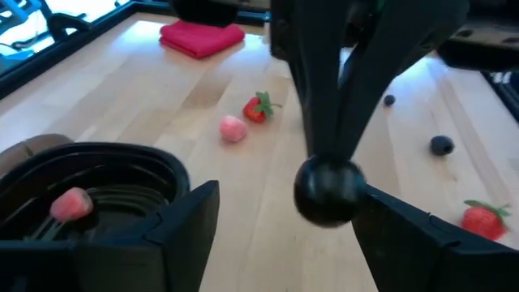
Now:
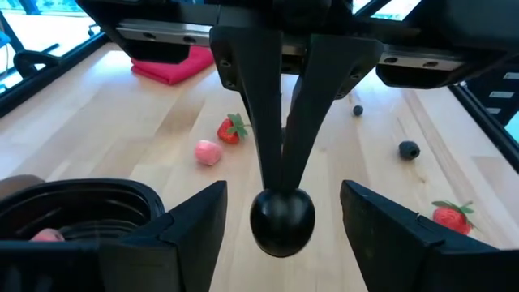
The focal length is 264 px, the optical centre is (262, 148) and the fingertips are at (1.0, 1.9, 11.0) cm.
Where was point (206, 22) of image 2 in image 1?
out of view
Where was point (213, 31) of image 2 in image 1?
out of view
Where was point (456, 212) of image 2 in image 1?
[492, 213]
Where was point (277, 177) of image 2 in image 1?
[330, 143]
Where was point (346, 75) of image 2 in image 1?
[417, 44]
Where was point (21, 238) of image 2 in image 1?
[50, 195]
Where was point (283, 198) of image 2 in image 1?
[332, 169]
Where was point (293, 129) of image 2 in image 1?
[349, 98]
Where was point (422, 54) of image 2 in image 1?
[504, 27]
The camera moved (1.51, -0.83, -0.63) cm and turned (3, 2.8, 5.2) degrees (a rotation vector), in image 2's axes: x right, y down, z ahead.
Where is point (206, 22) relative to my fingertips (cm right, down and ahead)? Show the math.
Same point in image 1: out of view, so can't triangulate
Depth by eye ≈ 12.9 cm
Right of the camera = (x − centre x) × depth ÷ focal length = (206 − 262) × 12.9 ÷ 264 = -2.7 cm
Down from the camera = (y − centre y) × depth ÷ focal length = (22 − 148) × 12.9 ÷ 264 = -6.2 cm
From the fingertips = (right, down, depth) − fingertips = (-2.7, -6.2, 12.9) − (1.0, 1.9, 11.0) = (-3.7, -8.1, 1.9) cm
Between the fingers? no
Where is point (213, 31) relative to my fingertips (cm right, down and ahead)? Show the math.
Same point in image 1: out of view, so can't triangulate
Depth by eye ≈ 11.2 cm
Right of the camera = (x − centre x) × depth ÷ focal length = (213 − 262) × 11.2 ÷ 264 = -2.1 cm
Down from the camera = (y − centre y) × depth ÷ focal length = (31 − 148) × 11.2 ÷ 264 = -5.0 cm
From the fingertips = (right, down, depth) − fingertips = (-2.1, -5.0, 11.2) − (1.0, 1.9, 11.0) = (-3.1, -6.9, 0.2) cm
Between the fingers? no
